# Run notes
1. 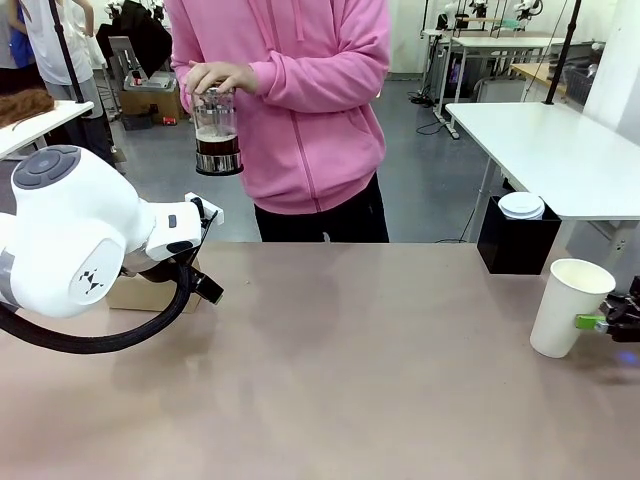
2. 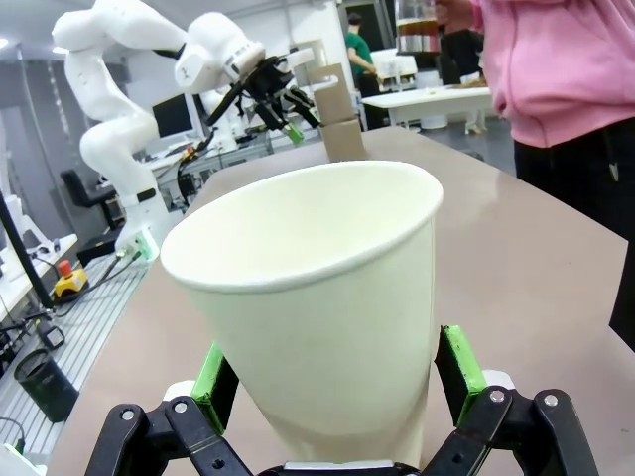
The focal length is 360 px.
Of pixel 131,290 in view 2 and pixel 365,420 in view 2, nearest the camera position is pixel 365,420 in view 2.
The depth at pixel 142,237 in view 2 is 887 millimetres.
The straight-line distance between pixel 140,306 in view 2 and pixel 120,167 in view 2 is 538 millimetres.
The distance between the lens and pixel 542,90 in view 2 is 410 millimetres.
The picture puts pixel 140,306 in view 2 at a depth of 422 millimetres.
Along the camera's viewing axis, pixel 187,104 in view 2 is 2942 millimetres out.
